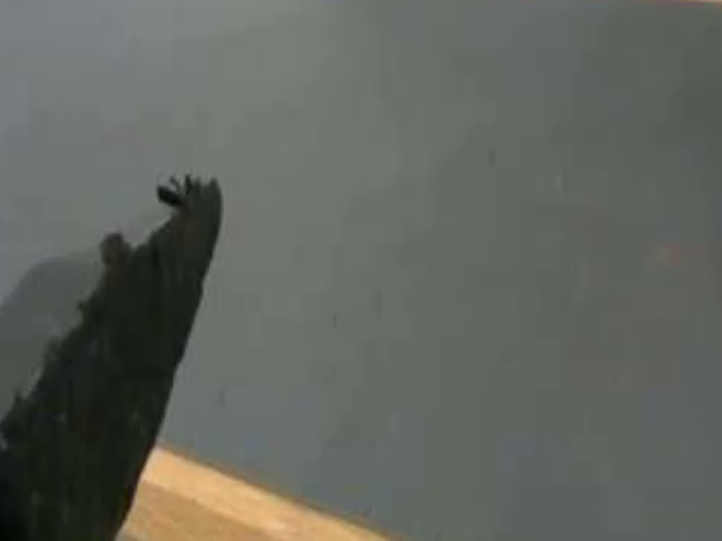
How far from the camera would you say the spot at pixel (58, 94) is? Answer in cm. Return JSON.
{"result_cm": 45.3}

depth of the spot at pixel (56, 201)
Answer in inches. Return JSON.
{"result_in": 14.5}

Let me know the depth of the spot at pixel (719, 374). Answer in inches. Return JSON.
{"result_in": 9.7}

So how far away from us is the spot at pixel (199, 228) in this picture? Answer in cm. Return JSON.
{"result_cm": 12.9}

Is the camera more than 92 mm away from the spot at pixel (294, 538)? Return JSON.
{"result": true}

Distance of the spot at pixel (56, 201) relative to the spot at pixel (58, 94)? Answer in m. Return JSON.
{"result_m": 0.106}

